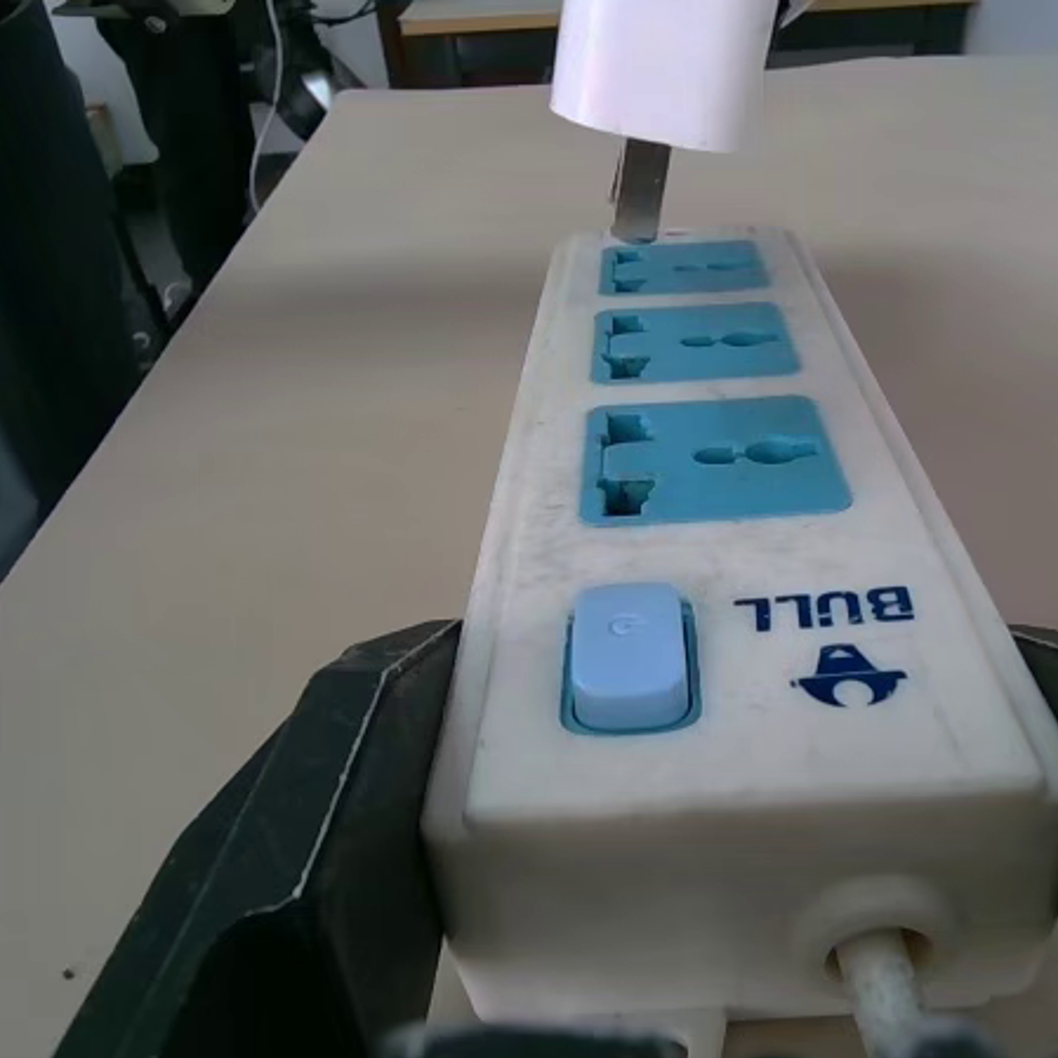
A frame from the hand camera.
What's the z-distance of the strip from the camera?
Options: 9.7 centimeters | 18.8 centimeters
9.7 centimeters
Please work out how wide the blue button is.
1.2 centimeters
